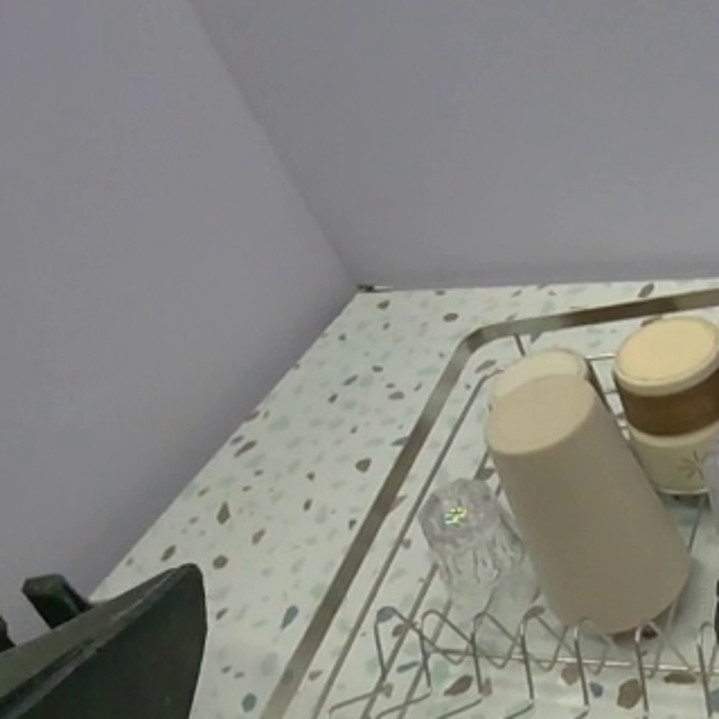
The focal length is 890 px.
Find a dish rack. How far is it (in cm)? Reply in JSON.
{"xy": [411, 693], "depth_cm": 56.3}
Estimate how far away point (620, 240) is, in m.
0.78
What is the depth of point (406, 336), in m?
0.90
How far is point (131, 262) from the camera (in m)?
0.84
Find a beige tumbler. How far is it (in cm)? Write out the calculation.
Position in the image: (600, 537)
Endpoints: (521, 385), (640, 623)
Size in the image = √((640 − 521)² + (623 − 385)²) = 266 px
Actual size ≈ 14.4 cm
Distance = focal length × actual size ÷ size in the image = 890 × 14.4 ÷ 266 = 48.2 cm
